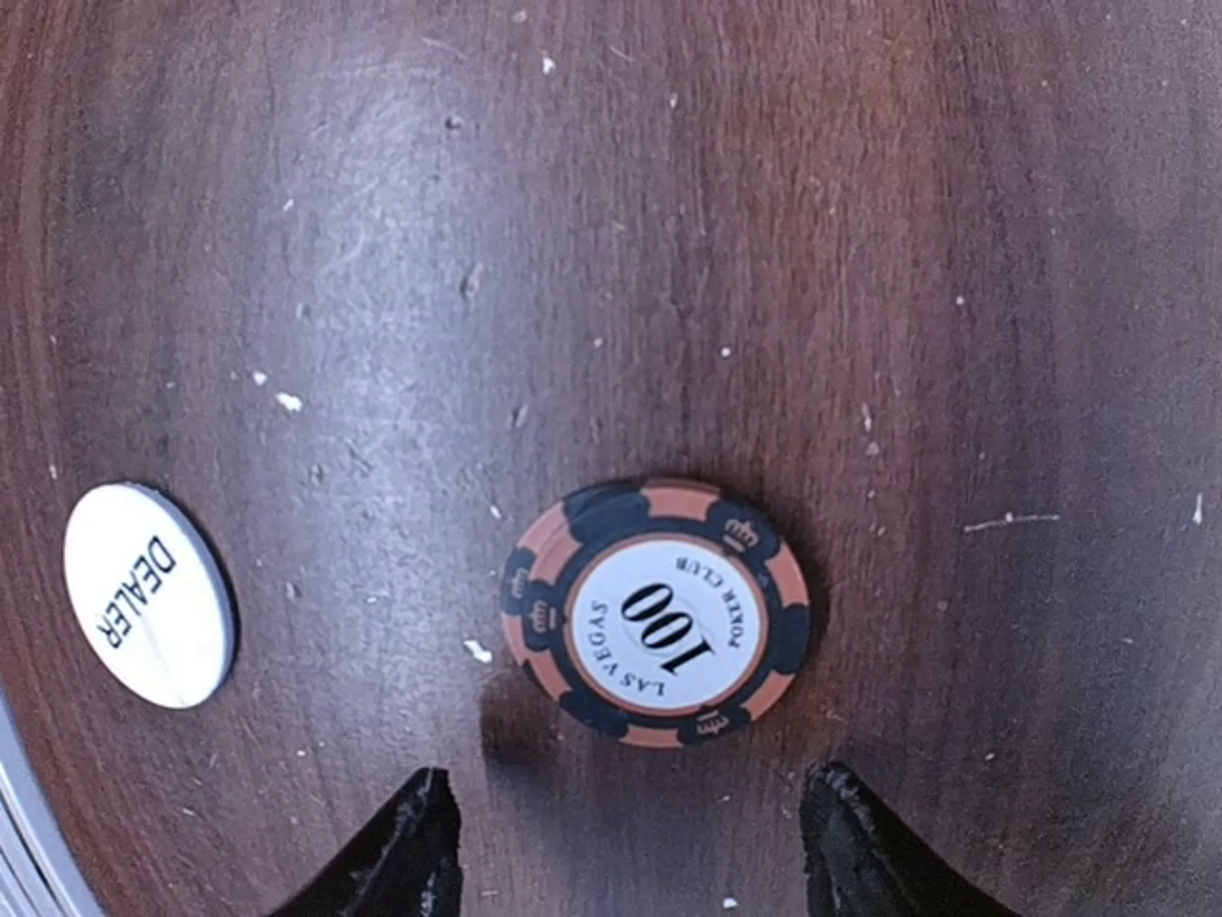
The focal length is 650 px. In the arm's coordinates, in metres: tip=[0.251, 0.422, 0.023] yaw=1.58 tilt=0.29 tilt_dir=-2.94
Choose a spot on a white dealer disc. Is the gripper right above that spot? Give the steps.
White dealer disc: at (146, 587)
Where the gripper would land: (633, 769)
Error right in the image ~ -0.094 m
Error up in the image ~ 0.030 m
Image right, in the arm's axes = (cos(yaw), sin(yaw)) = (cos(1.58), sin(1.58)) = (-0.009, 1.000)
Image up, in the arm's axes = (-sin(yaw), cos(yaw)) = (-1.000, -0.009)
Move = error right * image right + error up * image up = -0.094 * (-0.009, 1.000) + 0.030 * (-1.000, -0.009) = (-0.029, -0.094) m
Goal = tip + move = (0.251, 0.422) + (-0.029, -0.094) = (0.222, 0.328) m
Distance to move = sqrt((-0.029)**2 + (-0.094)**2) = 0.098 m
Lined up (within 0.02 m)? 0.098 >= 0.02, so no
